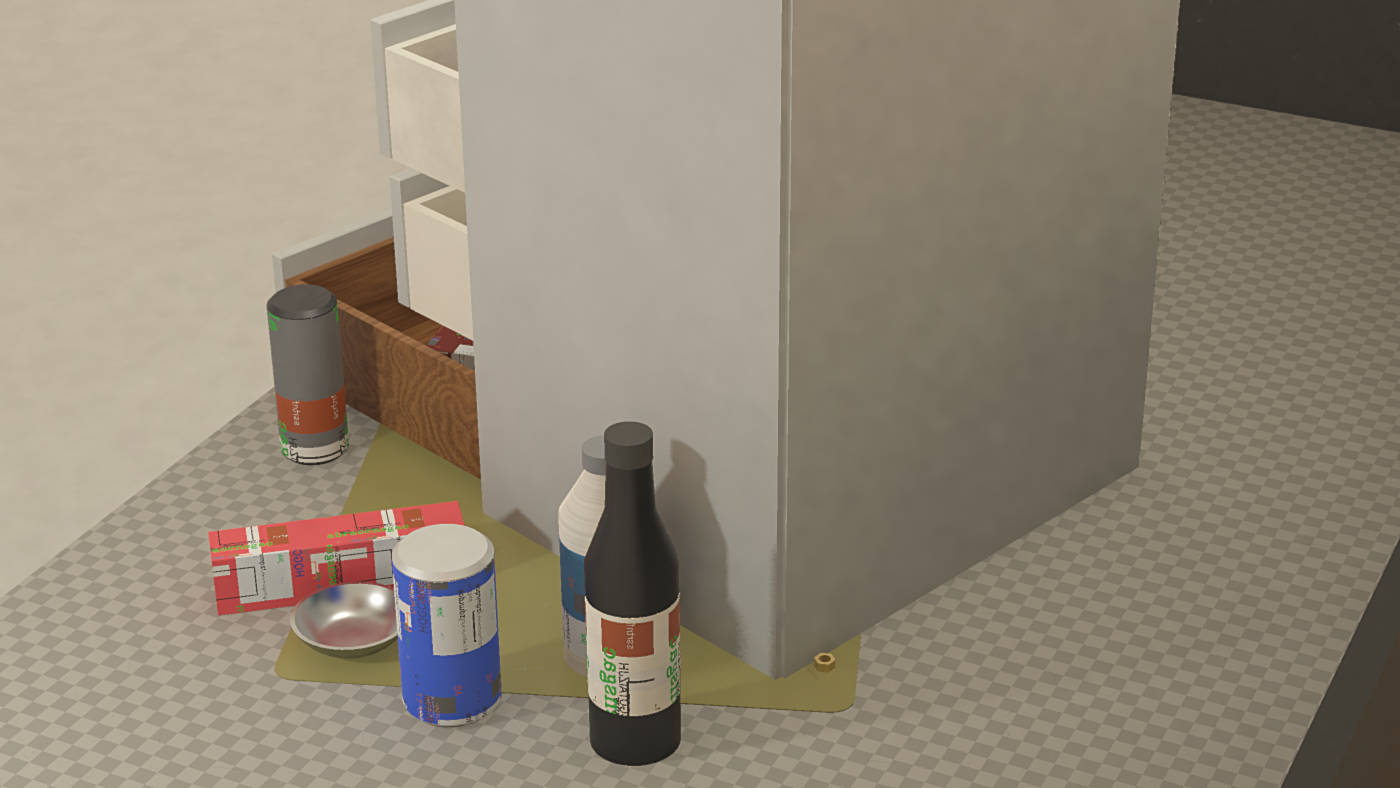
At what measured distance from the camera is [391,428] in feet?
6.706

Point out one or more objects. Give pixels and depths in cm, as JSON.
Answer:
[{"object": "can", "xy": [447, 624], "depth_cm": 167.8}, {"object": "box", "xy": [312, 554], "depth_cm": 183.2}]

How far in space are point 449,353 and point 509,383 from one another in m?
0.157

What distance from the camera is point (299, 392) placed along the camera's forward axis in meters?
1.985

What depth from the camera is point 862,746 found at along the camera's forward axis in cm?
170.4

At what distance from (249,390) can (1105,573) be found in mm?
1795

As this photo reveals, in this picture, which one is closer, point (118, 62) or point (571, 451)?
point (571, 451)

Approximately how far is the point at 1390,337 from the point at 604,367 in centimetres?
76.4

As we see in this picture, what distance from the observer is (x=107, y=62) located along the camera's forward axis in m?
4.439

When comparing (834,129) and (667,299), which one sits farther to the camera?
(667,299)

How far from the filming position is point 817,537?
173.8 centimetres

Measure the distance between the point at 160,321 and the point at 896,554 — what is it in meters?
2.012

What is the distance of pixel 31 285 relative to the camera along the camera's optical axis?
3.708m

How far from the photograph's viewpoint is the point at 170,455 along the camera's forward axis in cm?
329.1

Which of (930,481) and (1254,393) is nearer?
(930,481)

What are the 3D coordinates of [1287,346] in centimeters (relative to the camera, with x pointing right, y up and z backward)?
(49.0, 4.0, -217.9)

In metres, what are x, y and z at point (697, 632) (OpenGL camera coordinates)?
(-0.002, -0.166, -1.813)

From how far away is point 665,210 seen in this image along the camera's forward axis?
1.676 metres
